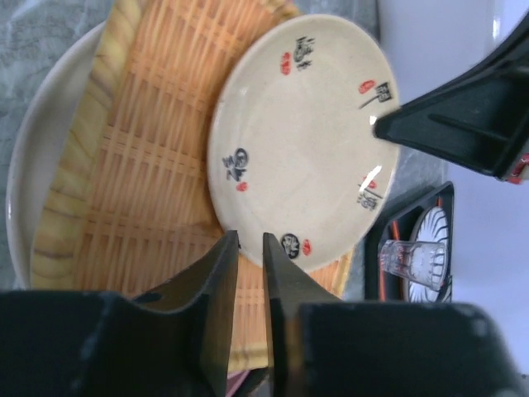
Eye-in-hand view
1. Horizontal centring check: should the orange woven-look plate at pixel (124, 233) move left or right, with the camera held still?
right
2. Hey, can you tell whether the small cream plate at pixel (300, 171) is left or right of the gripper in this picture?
right
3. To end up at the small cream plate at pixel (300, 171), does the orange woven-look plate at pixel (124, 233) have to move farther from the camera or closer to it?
farther
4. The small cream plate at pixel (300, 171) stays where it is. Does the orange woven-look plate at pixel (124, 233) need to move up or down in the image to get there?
up
